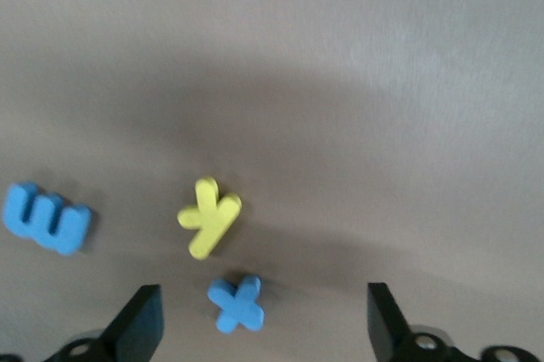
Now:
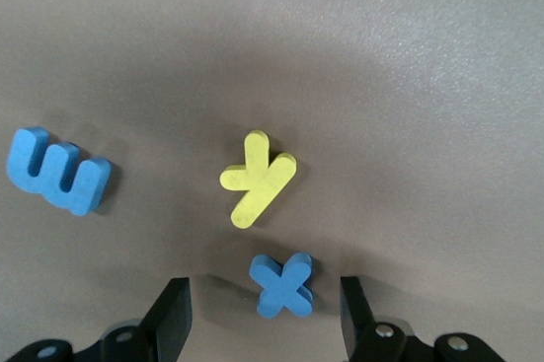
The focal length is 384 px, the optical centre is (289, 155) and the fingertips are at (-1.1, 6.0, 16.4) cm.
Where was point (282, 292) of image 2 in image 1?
[236, 311]
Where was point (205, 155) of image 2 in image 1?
[168, 198]
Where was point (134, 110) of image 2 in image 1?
[107, 165]
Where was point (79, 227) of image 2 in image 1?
[66, 264]
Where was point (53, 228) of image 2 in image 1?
[44, 266]
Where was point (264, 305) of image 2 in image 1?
[222, 322]
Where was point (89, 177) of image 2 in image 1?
[72, 222]
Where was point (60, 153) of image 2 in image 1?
[47, 204]
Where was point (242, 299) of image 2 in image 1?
[204, 315]
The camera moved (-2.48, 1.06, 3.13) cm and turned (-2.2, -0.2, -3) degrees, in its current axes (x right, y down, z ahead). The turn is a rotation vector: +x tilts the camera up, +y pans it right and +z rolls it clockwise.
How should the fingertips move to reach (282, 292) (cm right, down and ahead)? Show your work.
Same point in image 1: (236, 311)
Lens distortion: small
Without the rotation = (236, 311) rotated by (2.2, 0.2, 3) degrees = (231, 291)
Disparity in x = 231 - 282 = -51 px
Pixels from centre = 231 - 289 = -58 px
Depth = (focal length * move right - pixels from centre * move ahead) / disparity = (384 * (-2.48) - (-58) * 3.13) / (-51) = (-952.32 - (-181.54)) / (-51) = -770.78 / (-51) = 15.1 cm
Right of the camera = (x - centre x) * depth / focal length = (282 - 289) * 15.1 / 384 = -0.3 cm
Down from the camera = (y - centre y) * depth / focal length = (292 - 155) * 15.1 / 384 = 5.4 cm
From the fingertips = (right, down, depth) - fingertips = (-0.3, 5.4, 15.1) - (-1.1, 6.0, 16.4) = (0.8, -0.6, -1.3) cm
Between the fingers? yes
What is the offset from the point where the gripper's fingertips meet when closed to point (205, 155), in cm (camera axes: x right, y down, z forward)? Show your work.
Same point in image 1: (168, 198)
Lens distortion: small
Without the rotation = (168, 198) rotated by (2.2, 0.2, 3) degrees = (168, 177)
Disparity in x = 168 - 205 = -37 px
Pixels from centre = 168 - 289 = -121 px
Depth = (focal length * move right - pixels from centre * move ahead) / disparity = (384 * (-2.48) - (-121) * 3.13) / (-37) = (-952.32 - (-378.73)) / (-37) = -573.59 / (-37) = 15.5 cm
Right of the camera = (x - centre x) * depth / focal length = (205 - 289) * 15.5 / 384 = -3.4 cm
Down from the camera = (y - centre y) * depth / focal length = (155 - 155) * 15.5 / 384 = 0.0 cm
From the fingertips = (right, down, depth) - fingertips = (-3.4, 0.0, 15.5) - (-1.1, 6.0, 16.4) = (-2.3, -6.0, -0.9) cm
Between the fingers? no
